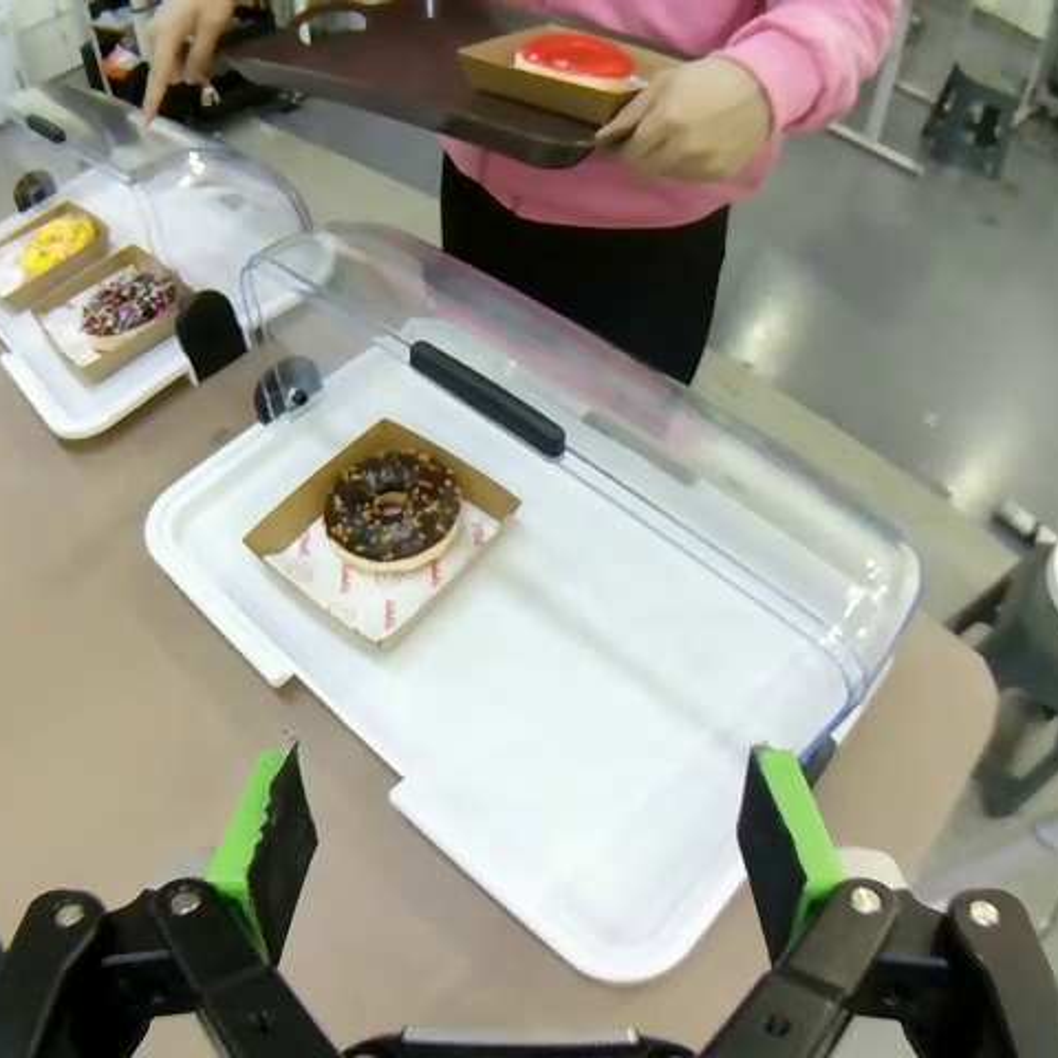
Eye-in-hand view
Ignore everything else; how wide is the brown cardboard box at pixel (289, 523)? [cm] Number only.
14.2
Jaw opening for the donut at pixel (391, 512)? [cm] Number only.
9.2
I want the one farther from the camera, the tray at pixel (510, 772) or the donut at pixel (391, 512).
donut
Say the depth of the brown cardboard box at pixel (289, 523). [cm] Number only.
53.5
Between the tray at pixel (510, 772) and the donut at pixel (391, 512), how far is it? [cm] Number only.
19.1
